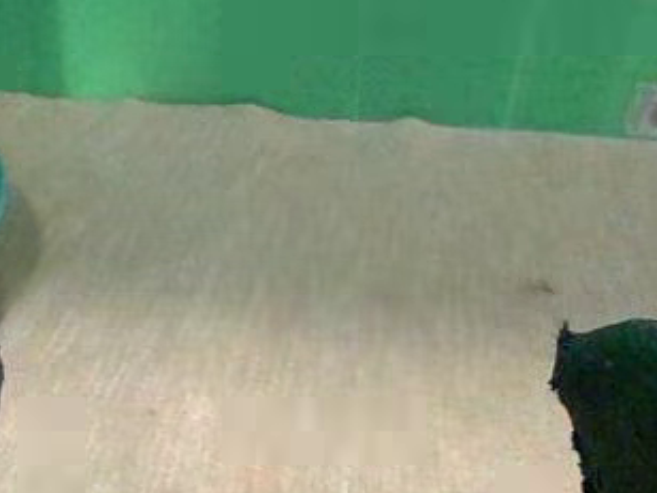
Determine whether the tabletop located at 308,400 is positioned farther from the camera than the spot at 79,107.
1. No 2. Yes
1.
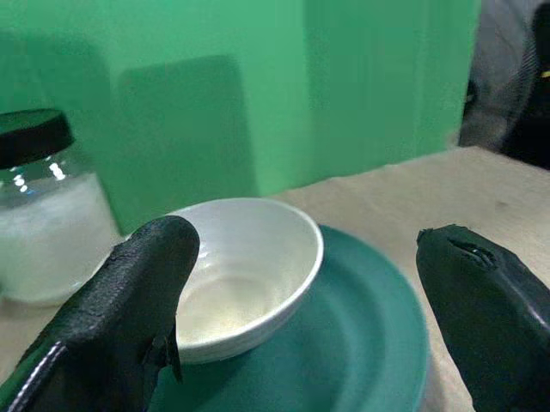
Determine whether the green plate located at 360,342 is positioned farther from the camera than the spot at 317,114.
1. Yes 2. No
2.
